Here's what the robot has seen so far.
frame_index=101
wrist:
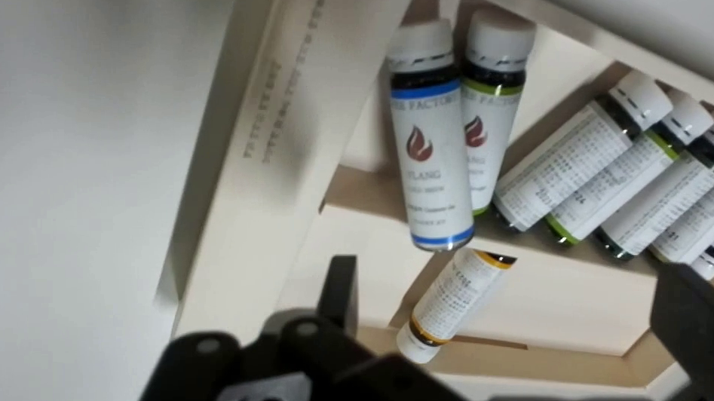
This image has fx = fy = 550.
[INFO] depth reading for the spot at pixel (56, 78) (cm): 18.7
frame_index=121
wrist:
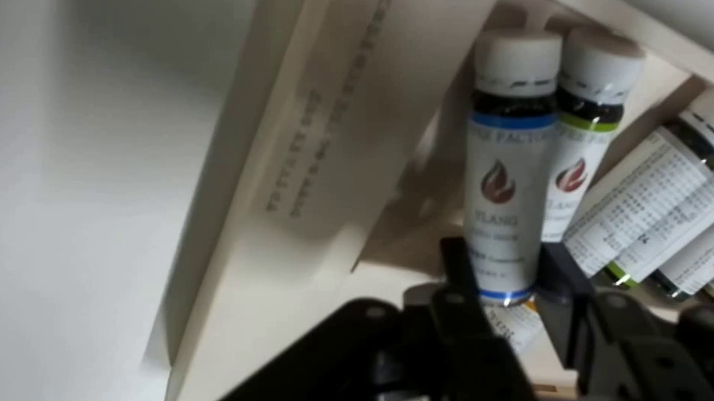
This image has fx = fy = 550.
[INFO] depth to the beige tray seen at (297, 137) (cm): 13.1
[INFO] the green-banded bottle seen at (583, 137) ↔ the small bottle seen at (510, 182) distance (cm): 2.7
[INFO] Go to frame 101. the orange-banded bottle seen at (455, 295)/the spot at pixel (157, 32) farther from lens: orange-banded bottle seen at (455, 295)
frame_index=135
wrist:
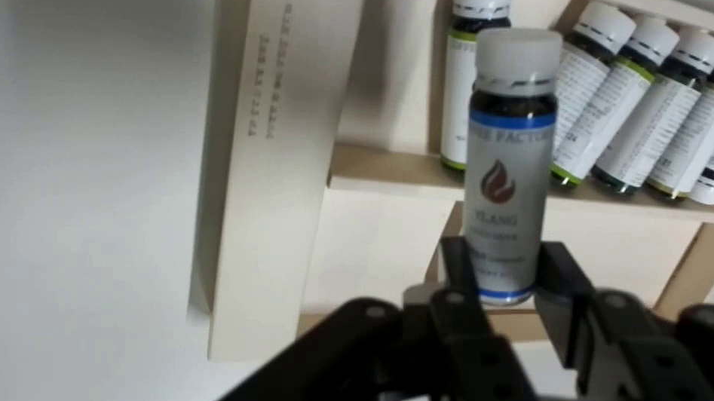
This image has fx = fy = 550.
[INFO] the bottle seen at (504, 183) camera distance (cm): 14.6
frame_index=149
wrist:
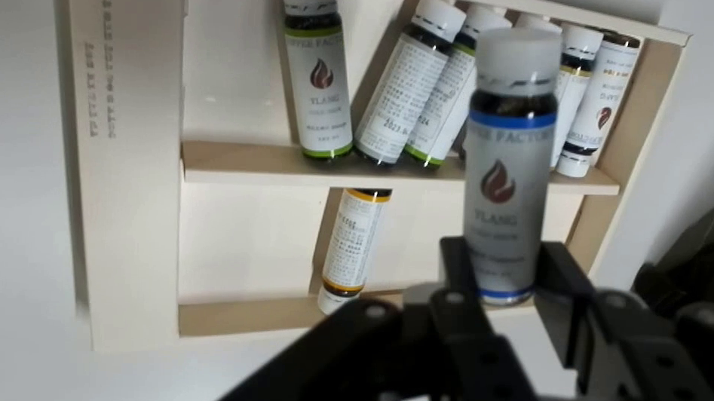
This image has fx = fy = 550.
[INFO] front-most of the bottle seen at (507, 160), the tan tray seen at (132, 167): bottle
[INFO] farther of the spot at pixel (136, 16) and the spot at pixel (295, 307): spot at pixel (295, 307)
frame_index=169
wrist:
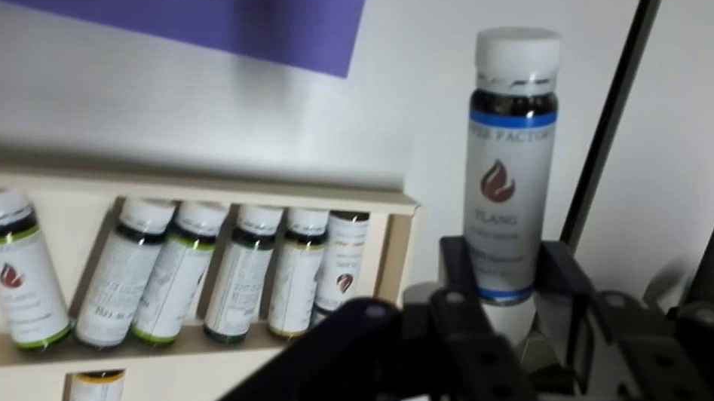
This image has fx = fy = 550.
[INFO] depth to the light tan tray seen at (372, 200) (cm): 30.9
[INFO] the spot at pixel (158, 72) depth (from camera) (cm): 27.5
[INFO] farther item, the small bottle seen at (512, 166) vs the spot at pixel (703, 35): spot at pixel (703, 35)
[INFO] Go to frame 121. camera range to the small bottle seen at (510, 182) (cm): 14.3
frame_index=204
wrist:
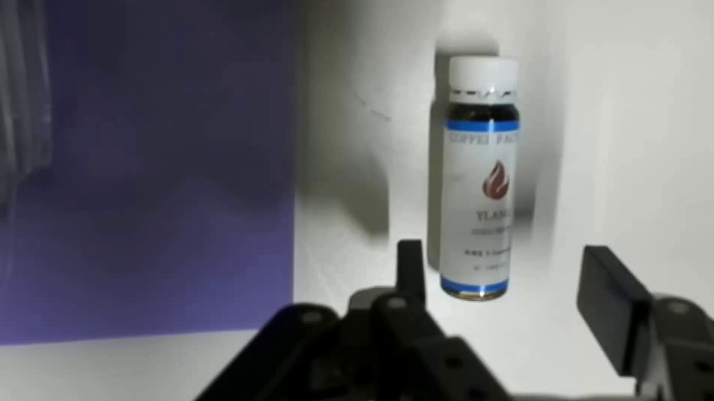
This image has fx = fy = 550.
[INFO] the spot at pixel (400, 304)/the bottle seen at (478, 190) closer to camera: spot at pixel (400, 304)
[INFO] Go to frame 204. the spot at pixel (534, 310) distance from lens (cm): 20.9
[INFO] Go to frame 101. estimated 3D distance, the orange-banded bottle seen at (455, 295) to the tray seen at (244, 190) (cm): 11.4
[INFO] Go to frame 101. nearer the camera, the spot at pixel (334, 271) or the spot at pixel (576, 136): spot at pixel (334, 271)
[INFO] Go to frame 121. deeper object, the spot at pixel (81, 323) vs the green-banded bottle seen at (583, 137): spot at pixel (81, 323)
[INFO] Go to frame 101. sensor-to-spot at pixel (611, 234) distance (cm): 24.8
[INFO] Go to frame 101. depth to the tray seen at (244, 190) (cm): 19.2
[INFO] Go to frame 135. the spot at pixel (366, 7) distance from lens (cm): 20.7
